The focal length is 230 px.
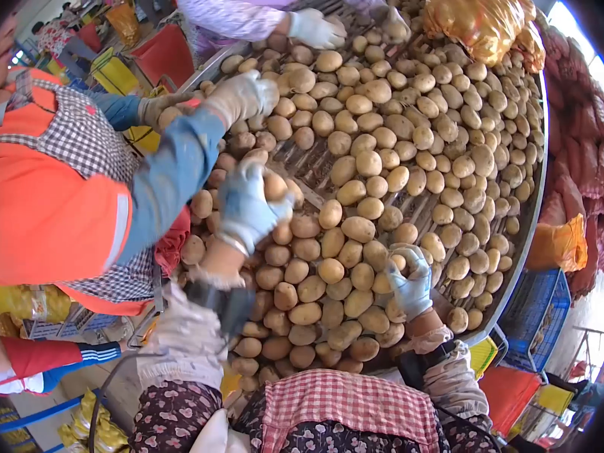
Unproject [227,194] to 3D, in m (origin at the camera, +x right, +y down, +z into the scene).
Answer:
(-0.111, -0.048, 0.331)

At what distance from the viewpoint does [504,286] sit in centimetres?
38.2

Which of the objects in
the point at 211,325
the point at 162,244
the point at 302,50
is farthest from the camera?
the point at 302,50

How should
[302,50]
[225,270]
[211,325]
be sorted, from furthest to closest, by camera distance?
[302,50] → [225,270] → [211,325]

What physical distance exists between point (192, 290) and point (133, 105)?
41.1cm

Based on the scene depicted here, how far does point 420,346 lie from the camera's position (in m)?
0.30

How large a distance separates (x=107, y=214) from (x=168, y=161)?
0.330 ft

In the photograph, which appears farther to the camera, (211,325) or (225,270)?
(225,270)

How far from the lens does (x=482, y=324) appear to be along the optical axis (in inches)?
14.95

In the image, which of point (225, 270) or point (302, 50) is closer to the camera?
point (225, 270)

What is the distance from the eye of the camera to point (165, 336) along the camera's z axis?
0.24m

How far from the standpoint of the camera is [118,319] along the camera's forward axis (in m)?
1.08

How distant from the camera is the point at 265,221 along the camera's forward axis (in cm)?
33.4

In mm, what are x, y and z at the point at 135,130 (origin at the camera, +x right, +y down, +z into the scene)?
(-586, -348, 615)

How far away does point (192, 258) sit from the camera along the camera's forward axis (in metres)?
0.40

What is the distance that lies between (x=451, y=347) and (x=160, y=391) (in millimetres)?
420

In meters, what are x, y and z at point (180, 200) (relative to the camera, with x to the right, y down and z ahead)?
(-0.151, -0.034, 0.259)

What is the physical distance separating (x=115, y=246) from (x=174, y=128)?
164 millimetres

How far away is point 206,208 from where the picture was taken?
1.397 ft

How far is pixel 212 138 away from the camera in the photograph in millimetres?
288

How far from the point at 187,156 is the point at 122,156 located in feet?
0.62

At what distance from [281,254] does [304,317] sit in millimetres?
125
